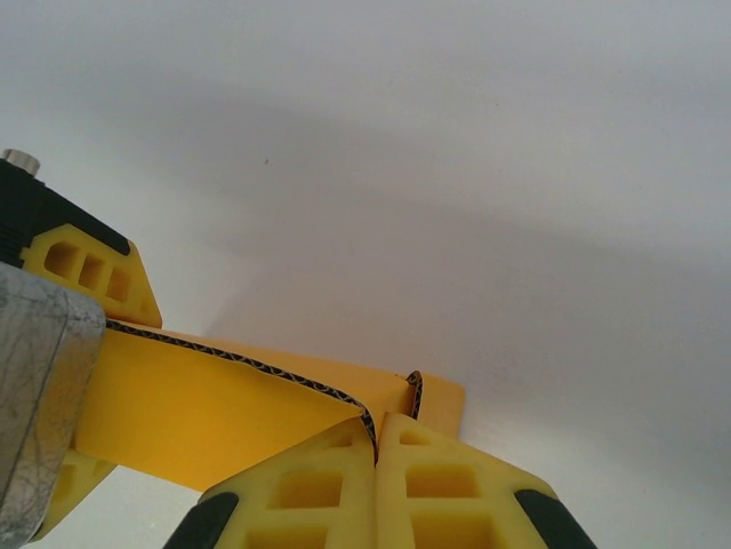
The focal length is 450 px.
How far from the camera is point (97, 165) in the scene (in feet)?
1.07

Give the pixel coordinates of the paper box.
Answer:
(229, 406)

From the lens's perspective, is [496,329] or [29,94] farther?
[29,94]

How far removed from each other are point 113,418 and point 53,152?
0.33 m

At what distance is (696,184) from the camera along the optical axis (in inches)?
8.05

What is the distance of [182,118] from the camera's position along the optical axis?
318 mm

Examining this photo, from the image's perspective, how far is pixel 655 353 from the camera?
0.19 metres

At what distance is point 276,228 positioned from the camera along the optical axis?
0.861ft

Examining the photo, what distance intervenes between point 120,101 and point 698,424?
1.358 feet

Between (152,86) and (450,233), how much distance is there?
26.5 centimetres

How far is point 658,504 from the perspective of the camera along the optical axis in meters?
0.17

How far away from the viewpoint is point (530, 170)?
0.23 meters

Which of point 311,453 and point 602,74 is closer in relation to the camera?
point 311,453

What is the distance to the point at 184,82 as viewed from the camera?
33.0cm

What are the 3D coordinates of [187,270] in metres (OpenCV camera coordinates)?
(-0.110, -0.002, 0.271)

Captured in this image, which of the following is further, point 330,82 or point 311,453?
point 330,82

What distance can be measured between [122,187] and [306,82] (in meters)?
0.15

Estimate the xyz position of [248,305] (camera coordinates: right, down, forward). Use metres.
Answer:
(-0.067, 0.018, 0.250)
